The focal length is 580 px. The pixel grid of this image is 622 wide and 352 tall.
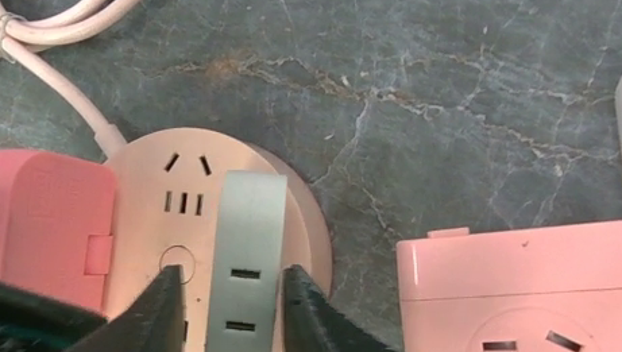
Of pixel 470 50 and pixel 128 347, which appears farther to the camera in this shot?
pixel 470 50

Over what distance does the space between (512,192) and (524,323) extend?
0.07 meters

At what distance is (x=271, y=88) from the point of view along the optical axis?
23.3 centimetres

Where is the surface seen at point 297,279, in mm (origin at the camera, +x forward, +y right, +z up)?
(130, -3, -23)

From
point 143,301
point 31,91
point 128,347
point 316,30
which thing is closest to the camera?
point 128,347

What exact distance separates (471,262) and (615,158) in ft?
0.26

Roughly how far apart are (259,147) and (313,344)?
0.13m

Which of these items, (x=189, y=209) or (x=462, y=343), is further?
(x=189, y=209)

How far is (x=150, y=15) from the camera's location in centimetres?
25.2

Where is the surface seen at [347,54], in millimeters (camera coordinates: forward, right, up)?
(226, 13, 45)

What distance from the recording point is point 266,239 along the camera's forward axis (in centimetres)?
14.0

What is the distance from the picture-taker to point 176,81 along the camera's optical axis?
245mm

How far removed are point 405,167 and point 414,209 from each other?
0.051 feet

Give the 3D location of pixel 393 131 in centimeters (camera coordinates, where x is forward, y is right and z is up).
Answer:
(21.9, 2.9, 1.6)

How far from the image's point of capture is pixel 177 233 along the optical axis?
0.656 feet

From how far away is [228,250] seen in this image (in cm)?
13.9

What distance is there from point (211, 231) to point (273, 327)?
6.8 cm

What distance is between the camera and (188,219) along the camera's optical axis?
0.657 feet

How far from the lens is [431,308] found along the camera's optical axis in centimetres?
15.1

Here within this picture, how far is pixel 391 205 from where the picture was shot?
21.6cm

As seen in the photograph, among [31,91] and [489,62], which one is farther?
[31,91]

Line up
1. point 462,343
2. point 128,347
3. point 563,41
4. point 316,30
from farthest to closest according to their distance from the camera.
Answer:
point 316,30 > point 563,41 > point 462,343 > point 128,347

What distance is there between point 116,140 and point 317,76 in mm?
84
